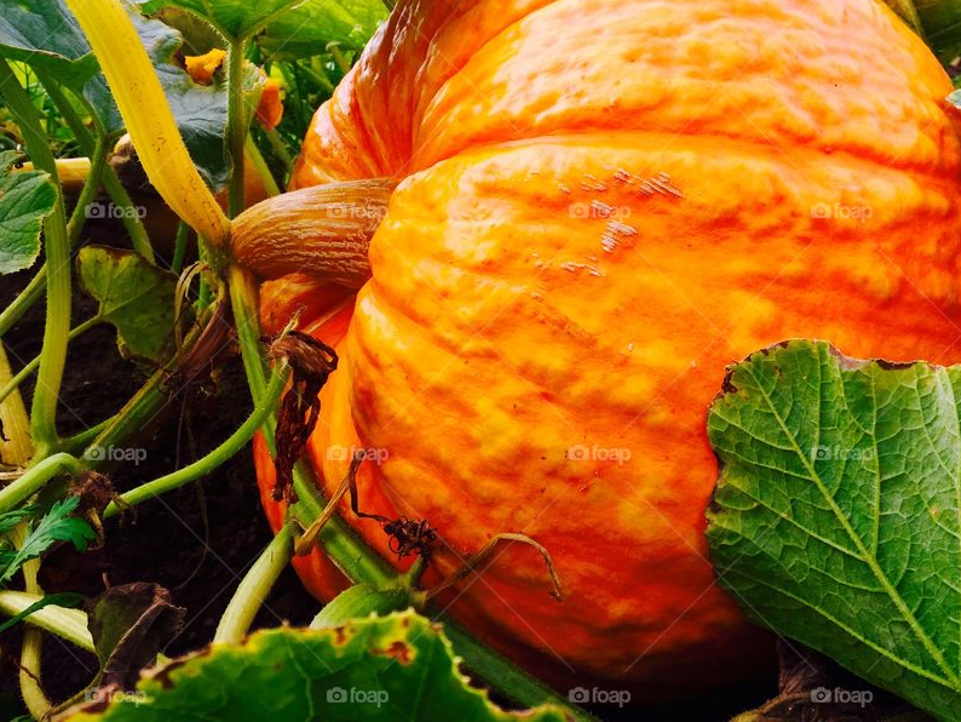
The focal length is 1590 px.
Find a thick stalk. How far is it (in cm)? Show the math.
Pixel: (211, 456)
Endpoints: (104, 516), (288, 378)
Span in the image = sqrt((288 - 104)^2 + (516 - 378)^2) = 230 px
Physical span ≈ 11.9 cm
Distance = focal length * physical span / span in the image = 1590 * 11.9 / 230 = 82.3 cm
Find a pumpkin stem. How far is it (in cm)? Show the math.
Pixel: (314, 231)
Endpoints: (231, 251), (385, 215)
Span in the image = sqrt((385 - 231)^2 + (251 - 215)^2) = 158 px
Physical span ≈ 8.7 cm
Distance = focal length * physical span / span in the image = 1590 * 8.7 / 158 = 87.6 cm
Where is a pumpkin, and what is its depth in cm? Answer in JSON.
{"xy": [621, 262], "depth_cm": 76.8}
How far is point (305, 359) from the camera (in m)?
0.79
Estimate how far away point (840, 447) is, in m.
0.74
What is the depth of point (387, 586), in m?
0.80
